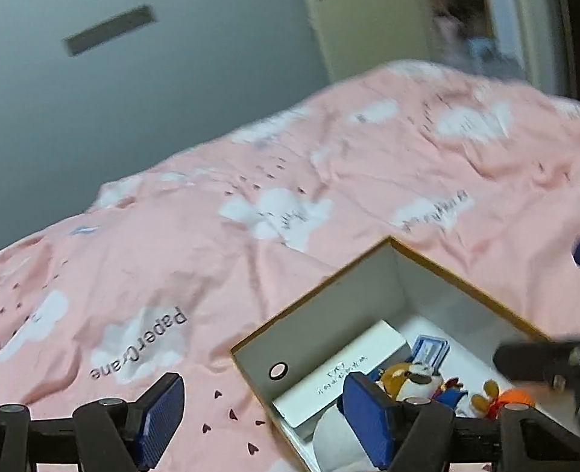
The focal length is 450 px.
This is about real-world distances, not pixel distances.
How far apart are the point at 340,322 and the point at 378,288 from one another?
0.054m

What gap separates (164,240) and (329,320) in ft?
1.040

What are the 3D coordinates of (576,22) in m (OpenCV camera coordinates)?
(1.190, -0.903, 1.432)

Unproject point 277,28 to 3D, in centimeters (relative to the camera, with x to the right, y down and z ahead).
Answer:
(-4.8, -94.8, 191.3)

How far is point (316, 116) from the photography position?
1069mm

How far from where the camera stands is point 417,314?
47.6 cm

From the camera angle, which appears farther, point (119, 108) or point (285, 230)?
point (119, 108)

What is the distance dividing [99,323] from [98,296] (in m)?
0.046

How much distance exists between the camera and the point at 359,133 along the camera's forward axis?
3.060ft

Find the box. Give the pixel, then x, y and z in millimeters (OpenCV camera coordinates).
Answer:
(322, 319), at (34, 86, 462)

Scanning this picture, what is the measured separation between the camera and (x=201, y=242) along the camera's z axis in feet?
2.156

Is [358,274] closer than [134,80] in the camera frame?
Yes

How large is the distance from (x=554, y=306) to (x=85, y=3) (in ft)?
6.319

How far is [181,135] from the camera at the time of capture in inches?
76.18

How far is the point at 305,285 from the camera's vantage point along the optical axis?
563mm

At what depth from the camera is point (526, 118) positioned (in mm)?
729

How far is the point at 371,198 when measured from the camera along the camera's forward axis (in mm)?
723

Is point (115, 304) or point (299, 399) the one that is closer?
point (299, 399)
